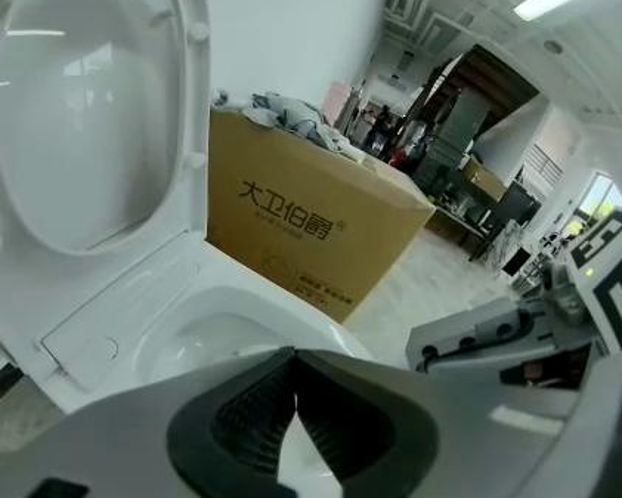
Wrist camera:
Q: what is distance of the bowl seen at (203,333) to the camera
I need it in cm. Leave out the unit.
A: 43.6
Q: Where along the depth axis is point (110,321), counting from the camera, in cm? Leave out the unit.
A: 22.4
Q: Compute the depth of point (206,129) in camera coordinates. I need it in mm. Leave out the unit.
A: 314
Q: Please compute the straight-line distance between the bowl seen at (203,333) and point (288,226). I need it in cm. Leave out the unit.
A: 45.8
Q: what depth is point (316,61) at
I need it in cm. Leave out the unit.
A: 122.7
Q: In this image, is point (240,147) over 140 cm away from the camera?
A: No.
